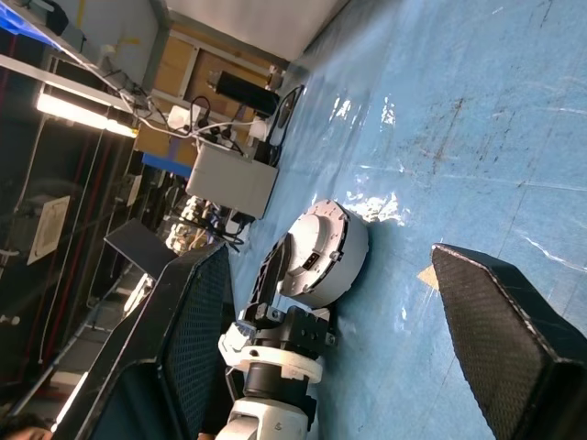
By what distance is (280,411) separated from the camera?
0.248 metres

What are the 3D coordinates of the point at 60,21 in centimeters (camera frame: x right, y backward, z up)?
(-29.2, -45.1, 25.6)

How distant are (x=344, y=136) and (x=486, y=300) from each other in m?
0.389

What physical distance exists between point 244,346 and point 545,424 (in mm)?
234

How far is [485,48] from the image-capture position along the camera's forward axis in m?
0.238

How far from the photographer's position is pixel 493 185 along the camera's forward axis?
0.193 metres

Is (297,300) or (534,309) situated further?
(297,300)

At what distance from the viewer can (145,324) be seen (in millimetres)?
65

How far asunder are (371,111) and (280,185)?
33.8 cm

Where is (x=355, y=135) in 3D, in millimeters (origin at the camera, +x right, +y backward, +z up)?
(74, -411, 99)

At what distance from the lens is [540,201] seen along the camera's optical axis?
164mm

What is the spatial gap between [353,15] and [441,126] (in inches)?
17.13

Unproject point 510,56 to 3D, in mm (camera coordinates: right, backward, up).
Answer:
(131, -213, 99)

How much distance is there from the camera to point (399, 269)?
25.0 centimetres

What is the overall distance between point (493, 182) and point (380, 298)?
0.111 m

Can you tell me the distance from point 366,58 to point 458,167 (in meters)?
0.292

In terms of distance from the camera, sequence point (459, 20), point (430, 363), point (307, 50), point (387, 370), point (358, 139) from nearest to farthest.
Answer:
point (430, 363) → point (387, 370) → point (459, 20) → point (358, 139) → point (307, 50)

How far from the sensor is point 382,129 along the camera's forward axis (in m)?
0.347

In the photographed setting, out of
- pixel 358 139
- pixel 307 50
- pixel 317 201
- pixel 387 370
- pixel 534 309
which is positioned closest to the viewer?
pixel 534 309

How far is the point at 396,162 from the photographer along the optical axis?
11.92 inches

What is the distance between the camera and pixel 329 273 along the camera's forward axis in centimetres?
28.0

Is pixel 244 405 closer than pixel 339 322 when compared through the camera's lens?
Yes

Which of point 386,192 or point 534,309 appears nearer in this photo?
point 534,309
